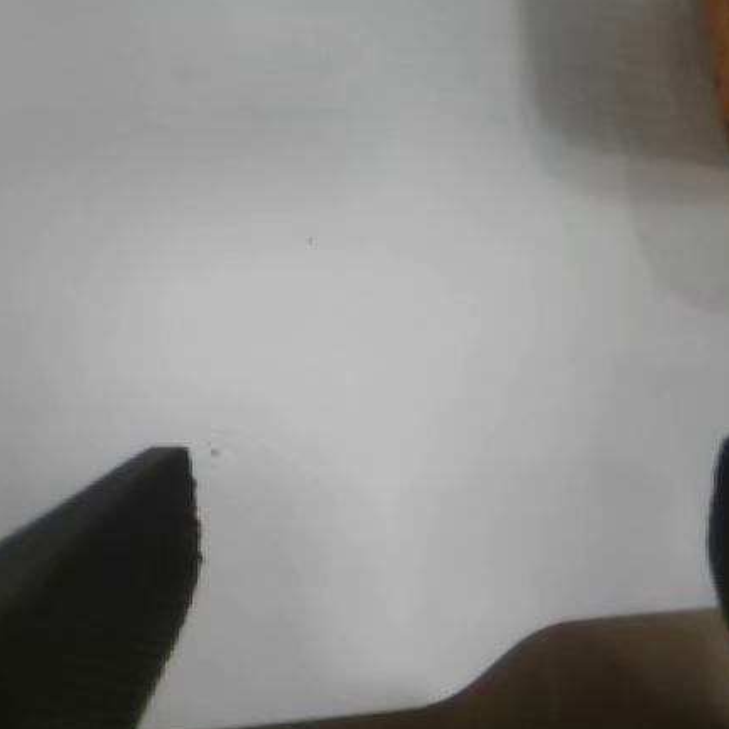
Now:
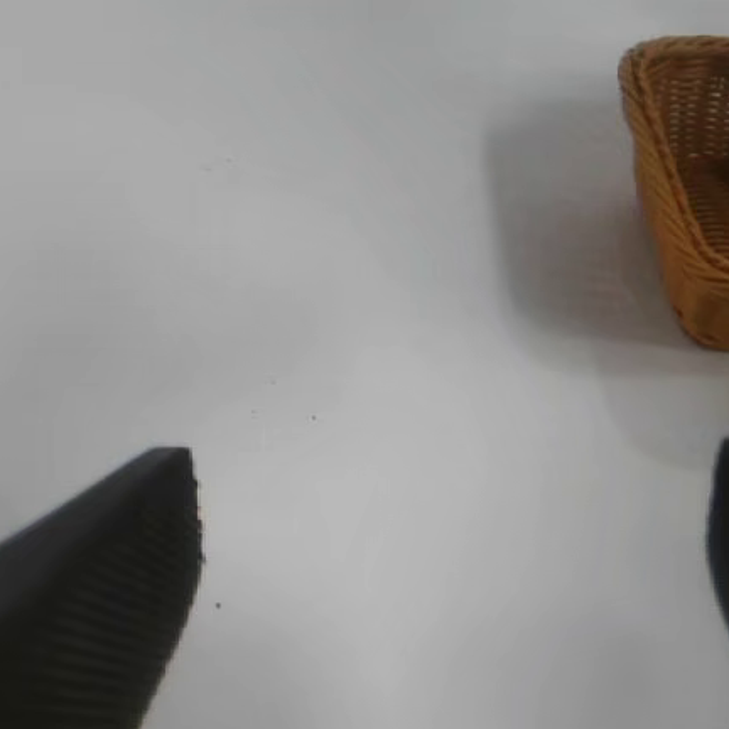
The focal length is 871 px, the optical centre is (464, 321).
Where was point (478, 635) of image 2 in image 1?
[492, 484]
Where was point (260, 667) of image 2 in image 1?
[265, 513]
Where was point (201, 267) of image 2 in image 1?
[180, 57]
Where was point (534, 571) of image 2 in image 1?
[552, 418]
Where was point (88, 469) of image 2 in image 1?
[68, 298]
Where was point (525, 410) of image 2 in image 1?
[549, 239]
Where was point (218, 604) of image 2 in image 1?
[218, 448]
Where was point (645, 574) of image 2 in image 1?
[670, 423]
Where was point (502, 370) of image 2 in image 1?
[525, 191]
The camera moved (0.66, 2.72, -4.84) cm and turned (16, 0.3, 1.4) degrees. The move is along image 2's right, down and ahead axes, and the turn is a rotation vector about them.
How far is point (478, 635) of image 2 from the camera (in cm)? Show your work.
Match in image 1: (492, 484)
Lens distortion: small
Without the rotation = (492, 484) rotated by (-16, -0.3, -1.4) degrees = (498, 756)
Shift in y = 756 - 635 = 121 px
Pixels from centre = 756 - 321 = 435 px
Depth = (focal length * move down - pixels from centre * move ahead) / shift = (871 * 2.72 - 435 * (-4.84)) / 121 = (2369.12 - (-2105.4)) / 121 = 4474.52 / 121 = 37.0 cm
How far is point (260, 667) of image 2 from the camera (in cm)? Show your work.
Match in image 1: (265, 513)
Lens distortion: small
Without the rotation = (265, 513) rotated by (-16, -0.3, -1.4) degrees = (246, 799)
Shift in y = 799 - 667 = 132 px
Pixels from centre = 799 - 321 = 478 px
Depth = (focal length * move down - pixels from centre * move ahead) / shift = (871 * 2.72 - 478 * (-4.84)) / 132 = (2369.12 - (-2313.52)) / 132 = 4682.64 / 132 = 35.5 cm
